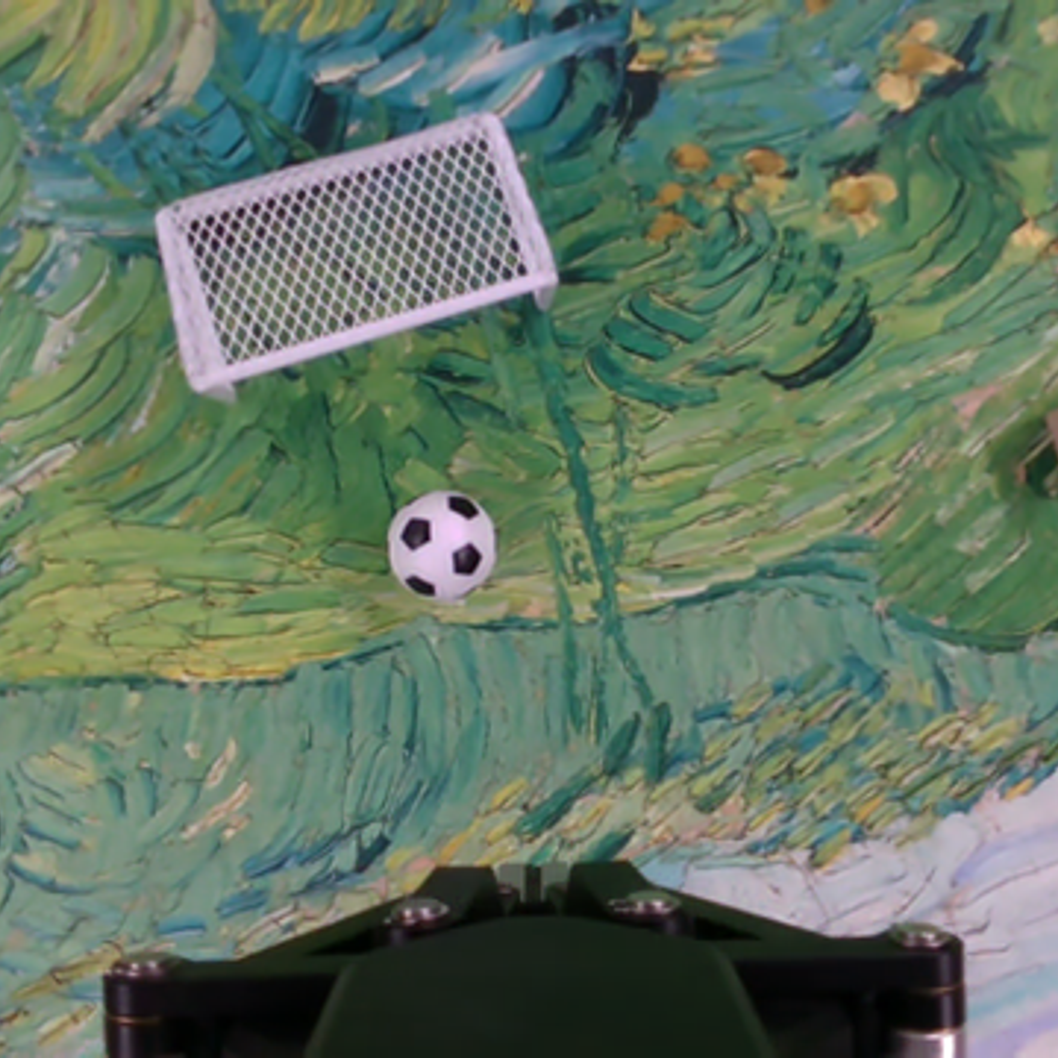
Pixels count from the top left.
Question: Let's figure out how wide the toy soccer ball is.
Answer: Approx. 3.4 centimetres.

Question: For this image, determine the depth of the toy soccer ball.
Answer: Approx. 41.5 centimetres.

